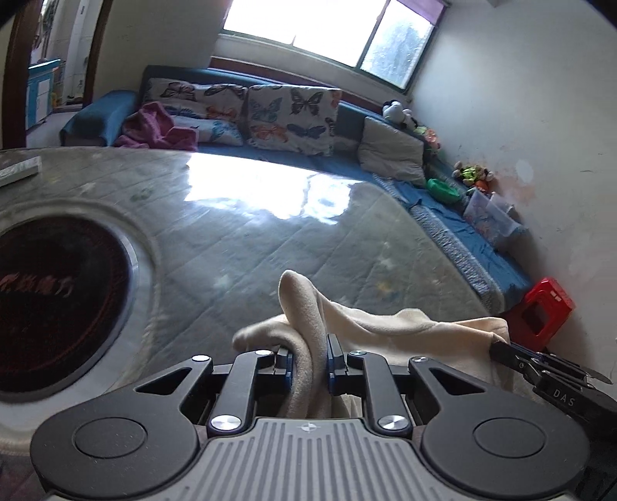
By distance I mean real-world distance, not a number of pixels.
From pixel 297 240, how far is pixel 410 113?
2.464m

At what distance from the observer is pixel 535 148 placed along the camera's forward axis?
1.511m

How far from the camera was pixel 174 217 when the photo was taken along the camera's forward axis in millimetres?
325

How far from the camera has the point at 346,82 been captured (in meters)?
2.364

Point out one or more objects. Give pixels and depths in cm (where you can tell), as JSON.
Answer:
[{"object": "cream garment", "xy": [386, 328]}, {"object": "red stool", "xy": [544, 312], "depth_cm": 133.7}, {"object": "round black hob", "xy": [50, 289]}, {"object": "quilted grey table", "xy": [270, 239], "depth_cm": 35.7}]

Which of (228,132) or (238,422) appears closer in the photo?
(238,422)

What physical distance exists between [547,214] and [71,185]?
237.6cm

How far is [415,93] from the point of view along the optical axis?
101.77 inches

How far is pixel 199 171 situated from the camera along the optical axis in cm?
43.1

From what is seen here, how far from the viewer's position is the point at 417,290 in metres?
0.389

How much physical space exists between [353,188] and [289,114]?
134.2 cm

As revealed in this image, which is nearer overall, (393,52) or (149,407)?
(149,407)

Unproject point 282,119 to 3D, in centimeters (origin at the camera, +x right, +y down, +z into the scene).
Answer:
(-18.1, -96.0, 162.9)

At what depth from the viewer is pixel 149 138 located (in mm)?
1067

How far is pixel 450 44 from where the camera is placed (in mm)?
2015

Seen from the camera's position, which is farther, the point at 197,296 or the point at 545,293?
the point at 545,293

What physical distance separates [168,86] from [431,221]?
70.01 inches

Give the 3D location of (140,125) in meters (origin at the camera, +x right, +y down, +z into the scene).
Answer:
(-0.826, -0.710, 1.085)
